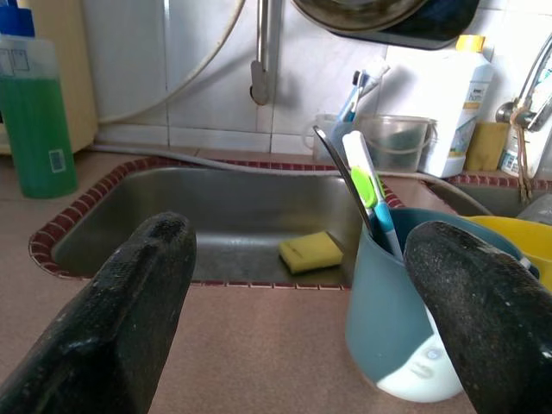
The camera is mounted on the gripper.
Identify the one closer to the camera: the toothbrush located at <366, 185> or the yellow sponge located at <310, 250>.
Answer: The toothbrush is closest.
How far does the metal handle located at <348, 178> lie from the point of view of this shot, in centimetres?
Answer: Roughly 21 cm.
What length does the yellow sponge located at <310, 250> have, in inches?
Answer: It's 4 in long.
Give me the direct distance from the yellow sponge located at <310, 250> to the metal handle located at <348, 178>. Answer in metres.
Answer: About 0.40 m.
